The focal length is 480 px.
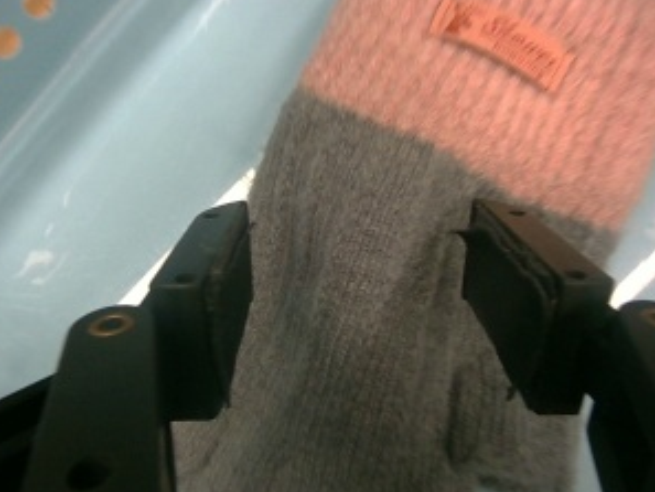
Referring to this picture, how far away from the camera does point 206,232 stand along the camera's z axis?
0.308 ft

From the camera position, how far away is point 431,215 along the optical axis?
122 millimetres

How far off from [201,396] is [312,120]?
82 millimetres

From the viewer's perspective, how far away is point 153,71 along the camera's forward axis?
0.509 ft

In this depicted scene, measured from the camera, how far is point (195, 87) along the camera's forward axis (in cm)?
15.4

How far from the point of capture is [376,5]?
0.131 metres

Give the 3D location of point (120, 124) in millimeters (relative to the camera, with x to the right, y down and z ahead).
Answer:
(-67, -39, 154)

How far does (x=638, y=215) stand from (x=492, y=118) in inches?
2.14

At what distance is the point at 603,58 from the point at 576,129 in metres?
0.019

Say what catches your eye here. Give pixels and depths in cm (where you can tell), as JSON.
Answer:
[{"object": "pink band", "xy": [512, 104]}, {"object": "small sewn label", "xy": [506, 38], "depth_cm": 12.3}, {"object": "grey knit", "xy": [358, 347], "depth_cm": 12.5}]

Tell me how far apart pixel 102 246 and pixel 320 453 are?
91 mm

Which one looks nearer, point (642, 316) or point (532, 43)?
point (642, 316)

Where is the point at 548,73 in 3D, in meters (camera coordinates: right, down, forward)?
(0.057, -0.044, 0.122)

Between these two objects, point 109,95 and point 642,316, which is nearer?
point 642,316

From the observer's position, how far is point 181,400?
79mm

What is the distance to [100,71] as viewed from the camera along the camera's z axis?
154 mm

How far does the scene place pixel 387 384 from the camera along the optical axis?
0.125 meters

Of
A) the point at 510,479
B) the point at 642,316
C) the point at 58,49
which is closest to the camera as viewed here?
the point at 642,316
